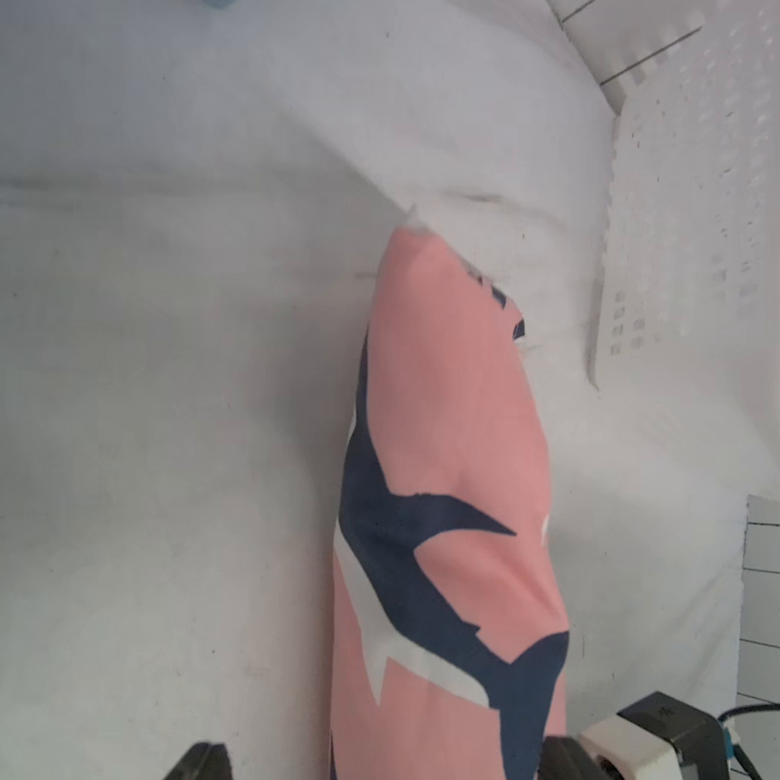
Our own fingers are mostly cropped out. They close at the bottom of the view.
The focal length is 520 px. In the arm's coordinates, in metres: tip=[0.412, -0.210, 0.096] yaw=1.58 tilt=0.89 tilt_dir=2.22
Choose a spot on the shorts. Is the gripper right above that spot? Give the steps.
Shorts: at (446, 496)
Where the gripper would land: (169, 653)
Offset right in the picture ≈ 0.062 m
Offset up in the picture ≈ 0.041 m
Picture right, in the arm's axes = (cos(yaw), sin(yaw)) = (cos(1.58), sin(1.58)) = (-0.009, 1.000)
Picture up, in the arm's axes = (-sin(yaw), cos(yaw)) = (-1.000, -0.009)
Move = offset right × picture right + offset up × picture up = 0.062 × (-0.009, 1.000) + 0.041 × (-1.000, -0.009) = (-0.042, 0.062) m
New position = tip + move = (0.412, -0.210) + (-0.042, 0.062) = (0.370, -0.148) m
Length of the move = √((-0.042)² + 0.062²) = 0.075 m
Lined up (within 0.02 m)? 0.075 ≥ 0.02, so no
